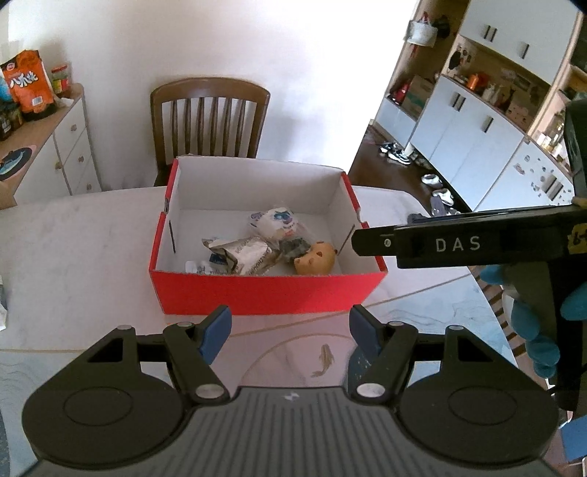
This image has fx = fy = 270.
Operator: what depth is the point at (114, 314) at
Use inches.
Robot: 12.3
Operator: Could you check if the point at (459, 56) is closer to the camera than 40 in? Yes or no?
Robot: No.
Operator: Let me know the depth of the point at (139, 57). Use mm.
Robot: 695
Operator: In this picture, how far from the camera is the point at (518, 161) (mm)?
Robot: 1388
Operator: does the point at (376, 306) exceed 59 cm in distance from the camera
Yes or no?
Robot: No.
